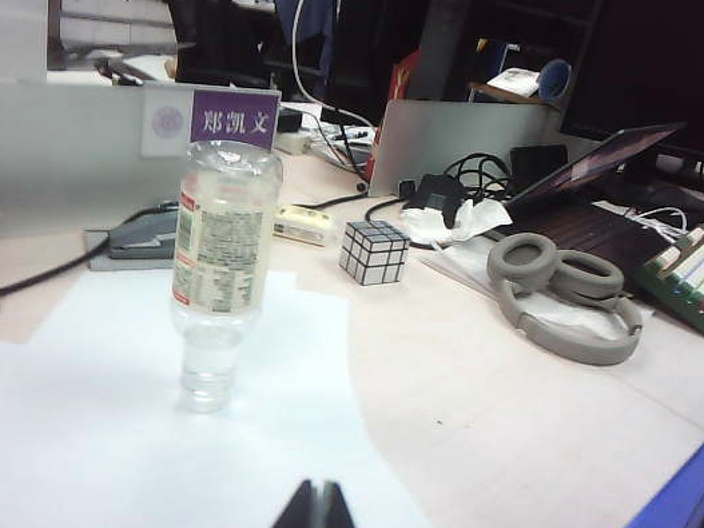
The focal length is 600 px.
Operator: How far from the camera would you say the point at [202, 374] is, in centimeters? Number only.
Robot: 45.4
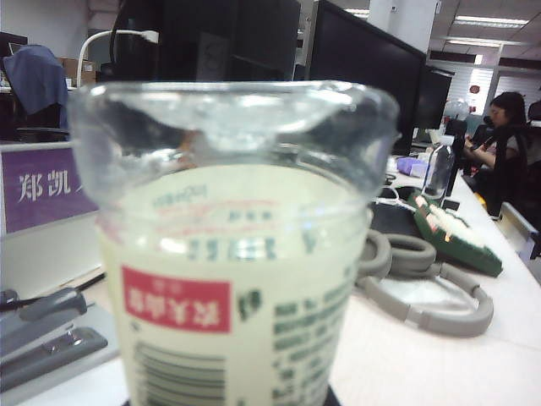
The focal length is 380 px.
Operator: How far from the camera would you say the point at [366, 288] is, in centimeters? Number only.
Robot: 50.8
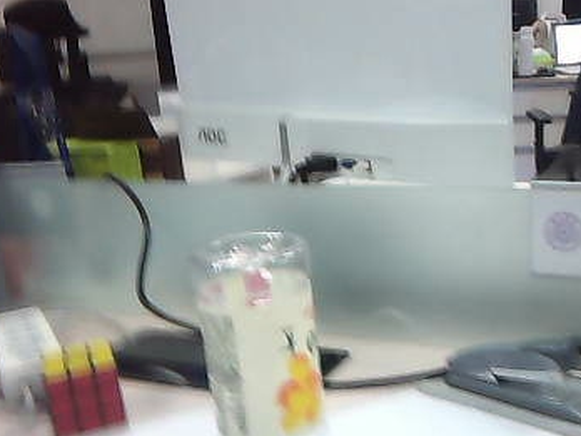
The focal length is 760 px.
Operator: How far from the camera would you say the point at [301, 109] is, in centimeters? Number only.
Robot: 97.0
